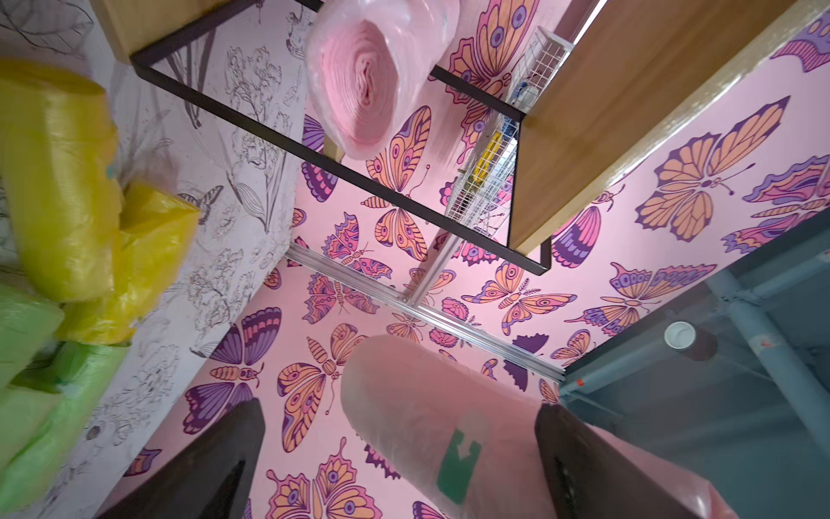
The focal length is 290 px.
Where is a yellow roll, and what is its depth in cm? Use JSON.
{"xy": [59, 136], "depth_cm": 16.5}
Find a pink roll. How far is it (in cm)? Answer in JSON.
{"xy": [376, 44], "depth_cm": 12.2}
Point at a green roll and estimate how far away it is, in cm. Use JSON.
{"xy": [82, 370], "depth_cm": 25.4}
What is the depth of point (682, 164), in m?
0.544
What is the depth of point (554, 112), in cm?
26.7
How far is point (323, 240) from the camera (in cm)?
85.9
